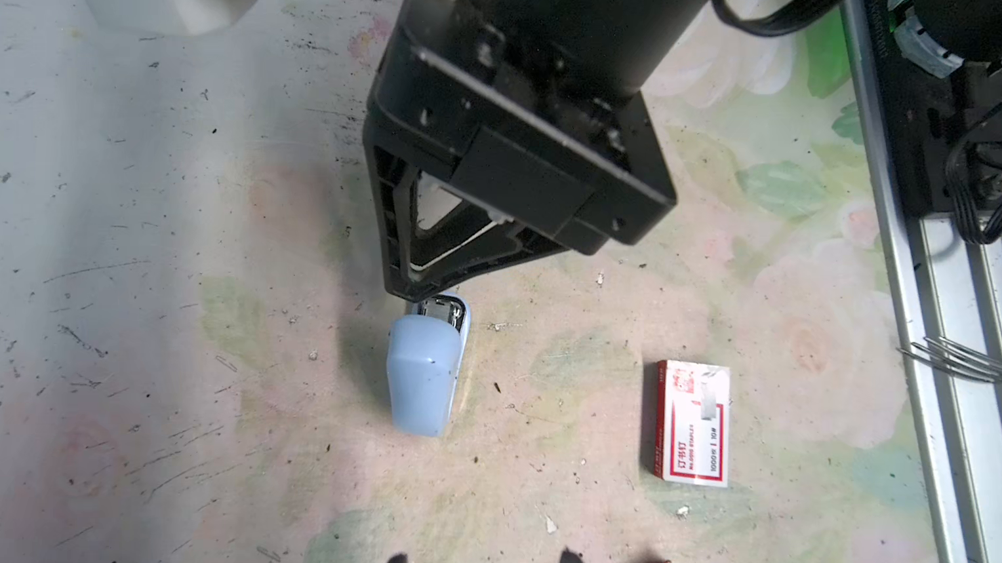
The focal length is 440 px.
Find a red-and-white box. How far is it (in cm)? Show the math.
Pixel: (691, 431)
Endpoints: (657, 422), (729, 424)
Size in pixels = sqrt((729 - 657)^2 + (424 - 422)^2) = 72 px
True size: about 3.3 cm
Depth = focal length * true size / size in pixels = 440 * 3.3 / 72 = 20.2 cm
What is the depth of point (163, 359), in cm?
21.3
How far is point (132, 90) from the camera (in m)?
0.232
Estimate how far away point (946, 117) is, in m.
0.229
